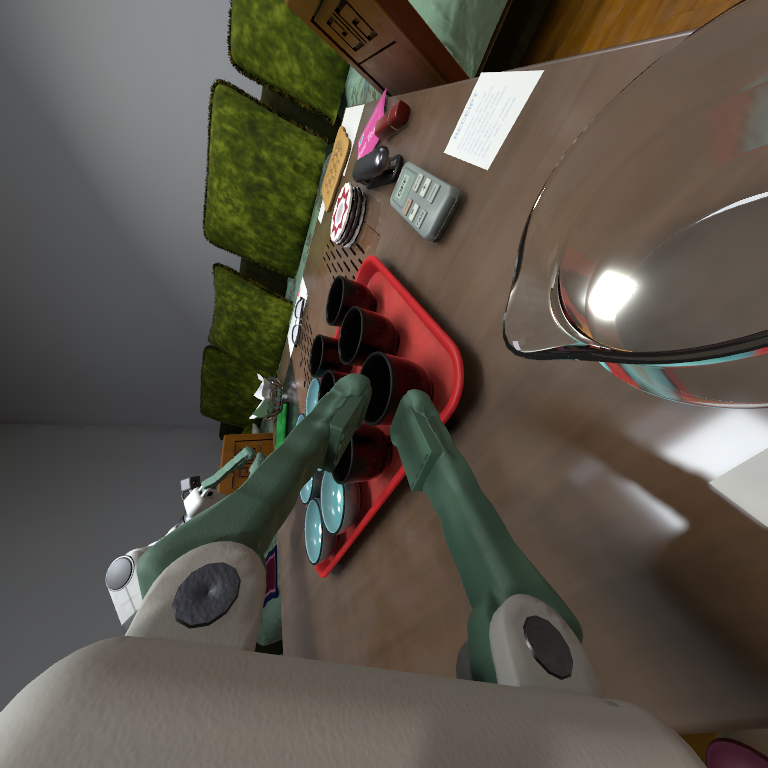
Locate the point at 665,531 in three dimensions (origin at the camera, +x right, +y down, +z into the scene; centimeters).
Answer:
(11.5, 6.0, 11.0)

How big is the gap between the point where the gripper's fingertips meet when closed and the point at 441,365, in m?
0.11

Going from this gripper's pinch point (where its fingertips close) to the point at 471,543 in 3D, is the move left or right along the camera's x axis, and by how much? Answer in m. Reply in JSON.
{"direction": "right", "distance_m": 0.026}

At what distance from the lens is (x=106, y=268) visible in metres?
1.70

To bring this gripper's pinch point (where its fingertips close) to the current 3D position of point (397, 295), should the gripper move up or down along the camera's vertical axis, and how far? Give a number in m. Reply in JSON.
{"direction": "up", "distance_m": 0.113}

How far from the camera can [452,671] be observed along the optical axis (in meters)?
0.19

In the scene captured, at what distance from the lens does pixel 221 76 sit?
4.448ft

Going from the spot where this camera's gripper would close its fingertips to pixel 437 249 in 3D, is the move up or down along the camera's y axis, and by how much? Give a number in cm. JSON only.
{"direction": "up", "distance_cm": 14.0}

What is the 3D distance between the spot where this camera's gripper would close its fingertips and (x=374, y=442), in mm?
135

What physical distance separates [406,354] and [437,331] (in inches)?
2.69

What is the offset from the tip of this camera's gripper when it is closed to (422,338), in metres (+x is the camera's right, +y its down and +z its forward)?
(0.038, -0.055, 0.124)

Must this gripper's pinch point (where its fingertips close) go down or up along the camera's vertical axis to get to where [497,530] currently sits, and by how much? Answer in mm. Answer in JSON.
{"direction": "down", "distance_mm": 30}

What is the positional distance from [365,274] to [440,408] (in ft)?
0.77

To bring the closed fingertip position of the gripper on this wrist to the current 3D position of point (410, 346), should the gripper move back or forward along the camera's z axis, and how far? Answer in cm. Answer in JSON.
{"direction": "forward", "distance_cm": 14.0}

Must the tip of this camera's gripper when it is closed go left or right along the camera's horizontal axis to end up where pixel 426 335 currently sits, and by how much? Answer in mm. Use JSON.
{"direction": "right", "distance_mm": 41}

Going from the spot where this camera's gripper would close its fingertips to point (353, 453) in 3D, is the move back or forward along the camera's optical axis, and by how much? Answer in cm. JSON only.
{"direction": "forward", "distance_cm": 11.1}

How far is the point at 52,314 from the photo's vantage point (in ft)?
5.79

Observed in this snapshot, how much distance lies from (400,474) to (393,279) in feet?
0.64

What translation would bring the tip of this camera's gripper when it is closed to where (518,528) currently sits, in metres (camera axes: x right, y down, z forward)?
(0.082, 0.075, 0.027)

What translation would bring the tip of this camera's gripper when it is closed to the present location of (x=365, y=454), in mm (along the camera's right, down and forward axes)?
(-16, 54, 118)
